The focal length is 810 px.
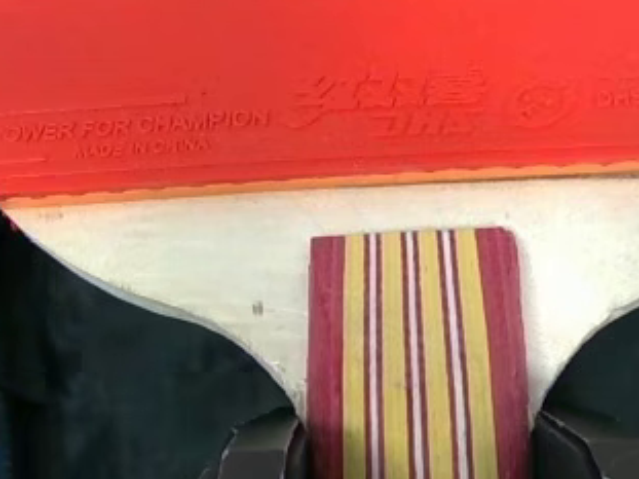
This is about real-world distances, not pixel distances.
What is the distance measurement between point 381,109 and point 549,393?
42 millimetres

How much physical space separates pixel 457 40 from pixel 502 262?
1.27 inches

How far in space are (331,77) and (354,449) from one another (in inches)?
1.98

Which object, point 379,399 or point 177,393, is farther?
point 177,393

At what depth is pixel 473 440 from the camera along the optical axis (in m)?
0.084

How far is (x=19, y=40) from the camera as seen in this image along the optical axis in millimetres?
115

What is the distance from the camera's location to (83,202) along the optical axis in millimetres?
106

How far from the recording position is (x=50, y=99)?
0.366 feet

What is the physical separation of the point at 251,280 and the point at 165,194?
0.017 meters

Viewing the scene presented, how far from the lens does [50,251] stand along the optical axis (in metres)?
0.105

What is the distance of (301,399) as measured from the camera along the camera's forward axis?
91 mm

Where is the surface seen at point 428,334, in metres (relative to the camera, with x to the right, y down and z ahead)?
(0.012, 0.011, 0.091)

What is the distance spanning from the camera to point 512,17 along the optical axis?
111 mm

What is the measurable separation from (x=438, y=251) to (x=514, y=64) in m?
0.029

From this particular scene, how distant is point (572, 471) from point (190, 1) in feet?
0.262

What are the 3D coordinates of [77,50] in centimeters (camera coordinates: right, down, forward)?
(-3.3, -2.6, 11.4)

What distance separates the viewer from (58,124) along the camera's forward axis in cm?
11.0

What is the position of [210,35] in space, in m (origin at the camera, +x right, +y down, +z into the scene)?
(-0.015, -0.027, 0.114)

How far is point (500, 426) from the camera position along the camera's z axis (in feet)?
0.278
